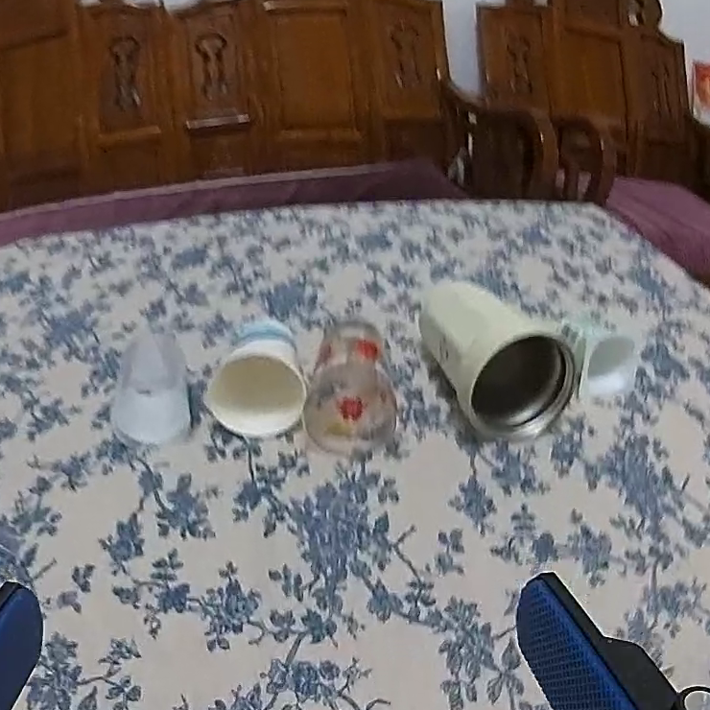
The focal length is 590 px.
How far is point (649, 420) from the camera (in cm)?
43.1
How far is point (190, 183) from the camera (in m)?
1.365
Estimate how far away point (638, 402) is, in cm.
45.0
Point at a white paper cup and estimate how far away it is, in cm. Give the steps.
Position in the image: (259, 386)
Endpoints: (239, 433), (290, 331)
Size in pixels = sqrt((290 - 239)**2 + (433 - 331)**2) = 114 px
Actual size ~ 8.7 cm
Distance = focal length * actual size / size in pixels = 590 * 8.7 / 114 = 45.0 cm
